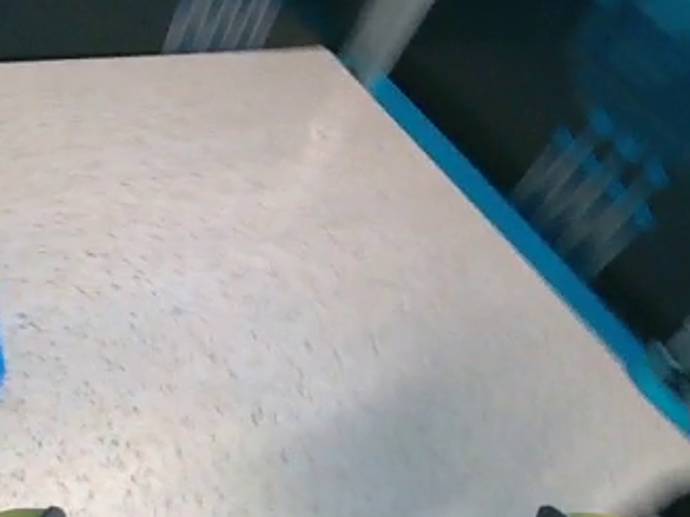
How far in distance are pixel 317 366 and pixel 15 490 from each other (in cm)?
23.8

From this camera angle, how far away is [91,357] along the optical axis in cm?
52.0

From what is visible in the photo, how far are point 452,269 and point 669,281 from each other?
0.714ft

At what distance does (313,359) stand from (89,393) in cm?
17.3

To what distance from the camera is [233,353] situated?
22.77 inches

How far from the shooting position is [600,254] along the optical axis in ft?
2.814

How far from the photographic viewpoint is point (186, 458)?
19.80 inches

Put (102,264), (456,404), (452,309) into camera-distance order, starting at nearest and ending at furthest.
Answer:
(102,264) < (456,404) < (452,309)

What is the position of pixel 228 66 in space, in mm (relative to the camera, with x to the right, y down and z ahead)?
(-121, -198, 842)

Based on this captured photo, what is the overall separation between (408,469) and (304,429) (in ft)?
0.263

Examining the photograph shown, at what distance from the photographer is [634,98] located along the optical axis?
80.6 centimetres

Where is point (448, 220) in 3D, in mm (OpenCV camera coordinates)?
(101, -38, 826)

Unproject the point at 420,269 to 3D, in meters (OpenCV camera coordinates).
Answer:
(0.068, 0.010, 0.752)

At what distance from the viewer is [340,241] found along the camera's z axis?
28.52 inches

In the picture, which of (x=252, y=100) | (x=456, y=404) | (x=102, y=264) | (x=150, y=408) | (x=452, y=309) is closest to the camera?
(x=150, y=408)

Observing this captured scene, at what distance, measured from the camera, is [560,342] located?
769 mm

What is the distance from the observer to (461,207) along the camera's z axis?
856 mm

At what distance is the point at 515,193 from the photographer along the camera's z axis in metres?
0.913

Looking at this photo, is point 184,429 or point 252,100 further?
point 252,100

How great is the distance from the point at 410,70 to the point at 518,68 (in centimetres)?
14.6

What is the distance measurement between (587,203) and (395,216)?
0.213m

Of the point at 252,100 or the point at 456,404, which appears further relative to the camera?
the point at 252,100

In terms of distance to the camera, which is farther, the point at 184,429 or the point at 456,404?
the point at 456,404
